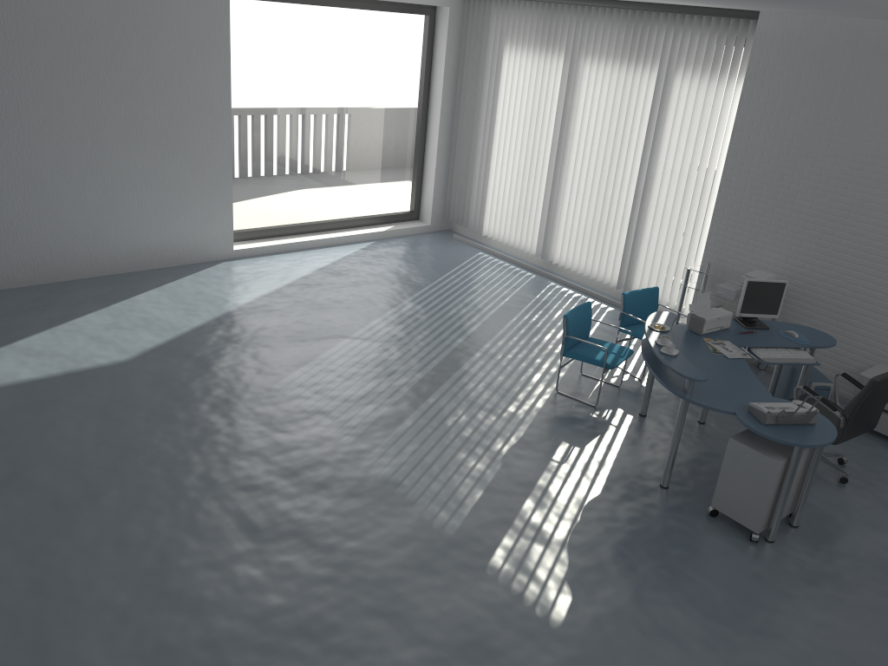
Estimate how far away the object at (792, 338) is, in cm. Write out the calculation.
Opposite edges: (778, 331), (810, 342)
True size ≈ 27.4 cm
Size in pixels = √((810 − 778)² + (342 − 331)²) = 34 px
Focal length ≈ 770 px
Distance = focal length × true size ÷ size in pixels = 770 × 27.4 ÷ 34 = 620.5 cm
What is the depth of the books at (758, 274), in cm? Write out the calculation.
Opposite edges: (746, 273), (777, 277)
True size ≈ 29.2 cm
Size in pixels = √((777 − 746)² + (277 − 273)²) = 31 px
Distance = focal length × true size ÷ size in pixels = 770 × 29.2 ÷ 31 = 725.3 cm
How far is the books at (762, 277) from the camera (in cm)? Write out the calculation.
Opposite edges: (743, 276), (776, 277)
True size ≈ 30.8 cm
Size in pixels = √((776 − 743)² + (277 − 276)²) = 33 px
Distance = focal length × true size ÷ size in pixels = 770 × 30.8 ÷ 33 = 718.7 cm
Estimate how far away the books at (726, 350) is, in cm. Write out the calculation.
Opposite edges: (705, 339), (748, 359)
True size ≈ 35.9 cm
Size in pixels = √((748 − 705)² + (359 − 339)²) = 47 px
Distance = focal length × true size ÷ size in pixels = 770 × 35.9 ÷ 47 = 588.1 cm
